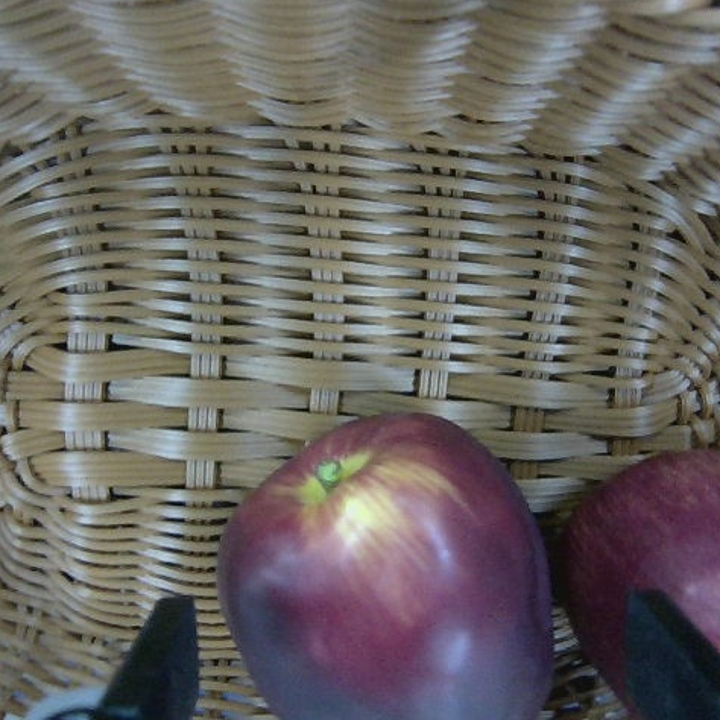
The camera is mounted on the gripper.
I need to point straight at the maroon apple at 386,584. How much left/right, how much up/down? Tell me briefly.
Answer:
0.005 m to the left and 0.012 m up should do it.
